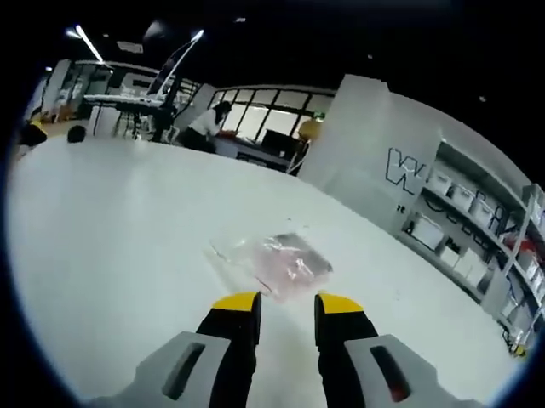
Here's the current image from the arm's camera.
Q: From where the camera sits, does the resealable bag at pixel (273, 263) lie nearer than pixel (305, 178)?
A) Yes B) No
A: A)
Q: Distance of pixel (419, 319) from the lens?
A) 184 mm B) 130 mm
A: A)
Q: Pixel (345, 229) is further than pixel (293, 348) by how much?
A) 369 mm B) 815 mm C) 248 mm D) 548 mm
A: A)
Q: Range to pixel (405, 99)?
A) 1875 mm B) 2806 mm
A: A)
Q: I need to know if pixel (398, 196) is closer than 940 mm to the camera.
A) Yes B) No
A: B)
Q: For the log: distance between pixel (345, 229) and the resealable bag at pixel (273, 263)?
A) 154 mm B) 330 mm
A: B)
